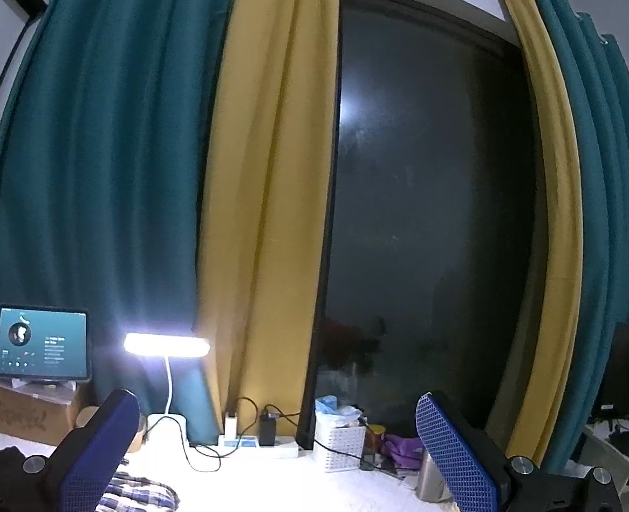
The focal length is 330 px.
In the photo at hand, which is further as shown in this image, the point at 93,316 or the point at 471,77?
the point at 471,77

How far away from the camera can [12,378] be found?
445 millimetres

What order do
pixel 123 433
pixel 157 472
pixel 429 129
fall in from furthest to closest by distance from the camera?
pixel 429 129, pixel 157 472, pixel 123 433

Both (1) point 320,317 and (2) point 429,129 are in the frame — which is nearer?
(1) point 320,317

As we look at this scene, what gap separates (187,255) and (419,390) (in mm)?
693

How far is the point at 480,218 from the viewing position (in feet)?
2.957

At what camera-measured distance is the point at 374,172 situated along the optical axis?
2.756 ft

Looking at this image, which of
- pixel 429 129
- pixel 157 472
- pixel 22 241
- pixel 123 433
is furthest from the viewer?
pixel 429 129

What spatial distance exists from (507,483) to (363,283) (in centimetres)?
76.8

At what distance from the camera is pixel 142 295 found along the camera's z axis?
2.155 feet

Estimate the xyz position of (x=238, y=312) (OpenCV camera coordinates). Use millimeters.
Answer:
(-165, 122, 707)

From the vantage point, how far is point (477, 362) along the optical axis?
0.862 meters

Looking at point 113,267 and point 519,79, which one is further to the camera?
point 519,79

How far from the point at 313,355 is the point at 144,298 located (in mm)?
403

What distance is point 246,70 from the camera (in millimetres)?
621

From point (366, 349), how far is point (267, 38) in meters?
0.790

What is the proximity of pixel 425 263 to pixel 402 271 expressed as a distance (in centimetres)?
7.5

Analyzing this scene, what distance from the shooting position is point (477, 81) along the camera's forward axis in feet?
3.013

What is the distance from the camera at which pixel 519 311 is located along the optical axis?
818mm

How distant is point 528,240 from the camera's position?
34.04 inches

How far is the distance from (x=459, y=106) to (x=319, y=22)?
0.505 m

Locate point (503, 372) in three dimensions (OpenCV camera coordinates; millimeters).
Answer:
(559, 313, 812)

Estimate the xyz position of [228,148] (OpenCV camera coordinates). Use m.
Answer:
(-0.164, -0.216, 0.619)
